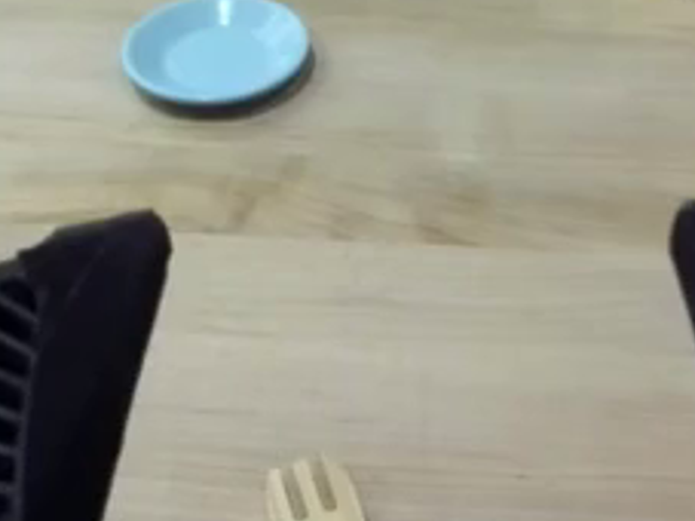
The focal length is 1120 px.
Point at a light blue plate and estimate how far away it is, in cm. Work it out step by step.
Position in the image: (218, 50)
Edges: (123, 50), (310, 50)
Size in the image = 310 - 123 = 187 px
Real size ≈ 7.9 cm
Distance = focal length × real size / size in the image = 1120 × 7.9 / 187 = 47.3 cm
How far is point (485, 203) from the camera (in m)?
0.417
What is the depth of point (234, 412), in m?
0.346
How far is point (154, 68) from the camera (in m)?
0.472
